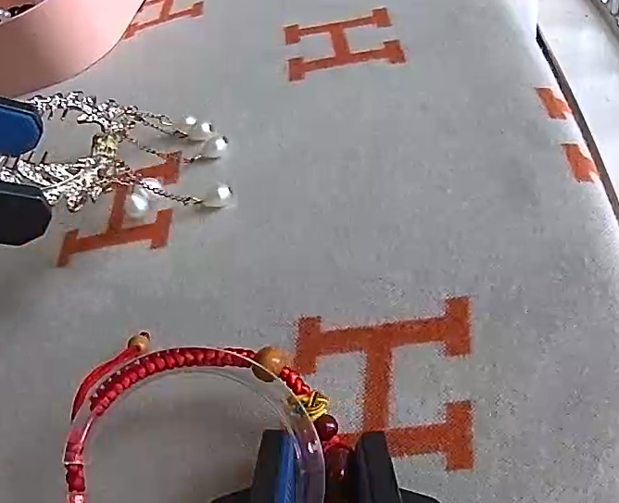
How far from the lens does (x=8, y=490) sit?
0.489ft

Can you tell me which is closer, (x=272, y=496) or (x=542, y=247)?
(x=272, y=496)

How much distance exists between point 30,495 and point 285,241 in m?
0.113

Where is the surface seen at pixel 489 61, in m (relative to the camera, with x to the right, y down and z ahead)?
(0.070, -0.075, 0.205)

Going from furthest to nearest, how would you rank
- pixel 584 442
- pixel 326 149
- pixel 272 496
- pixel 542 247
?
1. pixel 326 149
2. pixel 542 247
3. pixel 584 442
4. pixel 272 496

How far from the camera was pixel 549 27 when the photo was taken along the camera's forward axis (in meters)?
0.826

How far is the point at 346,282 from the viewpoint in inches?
6.37

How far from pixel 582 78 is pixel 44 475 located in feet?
2.722

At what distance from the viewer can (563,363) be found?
0.131 meters

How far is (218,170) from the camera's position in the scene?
0.205m

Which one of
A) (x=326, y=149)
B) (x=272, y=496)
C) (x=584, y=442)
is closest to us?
(x=272, y=496)

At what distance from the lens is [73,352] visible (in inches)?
6.85

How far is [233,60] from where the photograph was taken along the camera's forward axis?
250 millimetres

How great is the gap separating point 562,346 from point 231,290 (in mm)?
97

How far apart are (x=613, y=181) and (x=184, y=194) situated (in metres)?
0.600

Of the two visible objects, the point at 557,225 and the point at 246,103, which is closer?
the point at 557,225

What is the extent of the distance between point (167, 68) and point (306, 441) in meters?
0.206

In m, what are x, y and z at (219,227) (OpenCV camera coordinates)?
(-0.030, -0.008, 0.188)

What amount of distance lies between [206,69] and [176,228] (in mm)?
97

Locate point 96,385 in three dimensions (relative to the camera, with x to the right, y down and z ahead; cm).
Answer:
(-5.4, 3.3, 13.5)

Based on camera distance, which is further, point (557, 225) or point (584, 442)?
point (557, 225)

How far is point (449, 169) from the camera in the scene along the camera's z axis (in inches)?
6.97

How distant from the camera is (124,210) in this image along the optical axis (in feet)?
0.677
